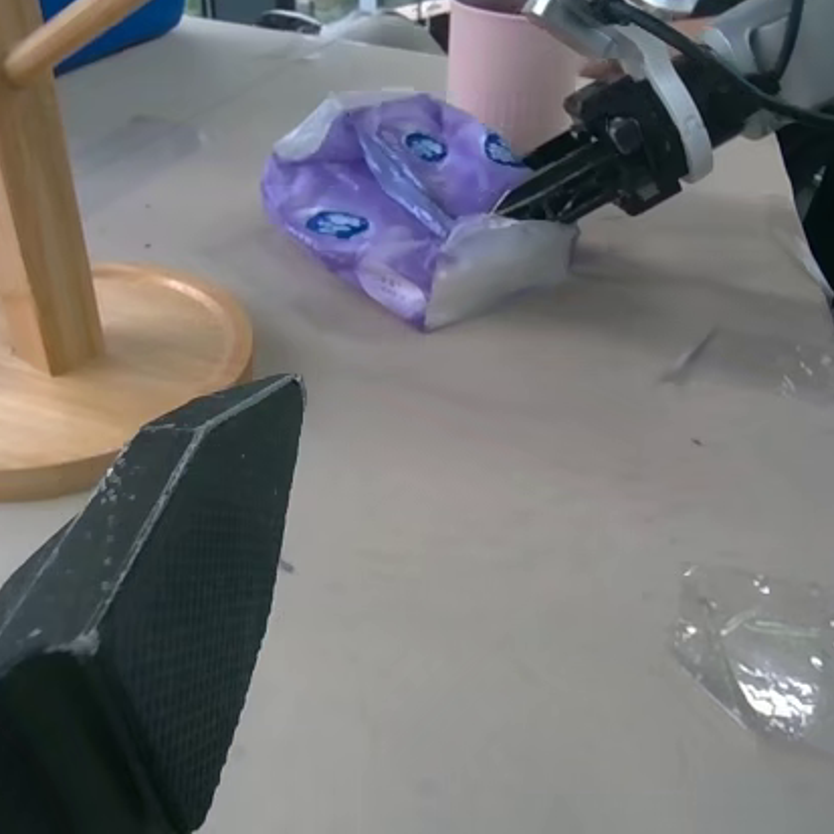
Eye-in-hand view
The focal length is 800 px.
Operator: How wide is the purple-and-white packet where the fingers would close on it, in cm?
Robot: Approx. 12 cm.
